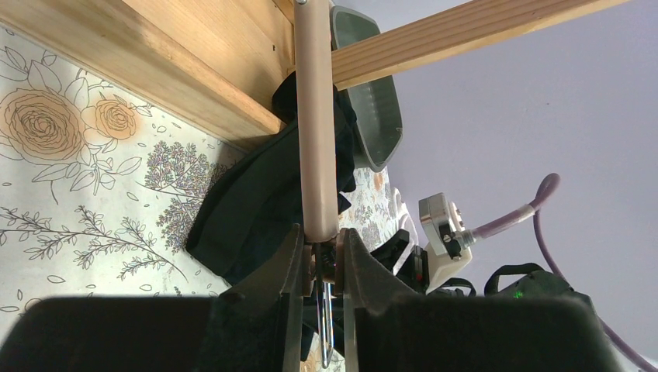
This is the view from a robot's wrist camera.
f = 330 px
In camera coordinates, the spot at pixel [566, 54] has a depth of 75 centimeters.
From the lens, the spot at pixel [30, 22] is about 17 centimeters away.
Relative to the camera, the spot at pixel [46, 263] sits at a depth of 17 centimeters.
The distance between the lens and the spot at pixel [420, 194] is 87 centimeters.
Measured from the camera, the spot at pixel [371, 123] is 77 centimeters away.
The distance separating the spot at pixel [371, 123] and the spot at pixel [420, 194] is roughly 24 centimeters.
The spot at pixel [396, 195] lies at roughly 87 centimeters from the camera.
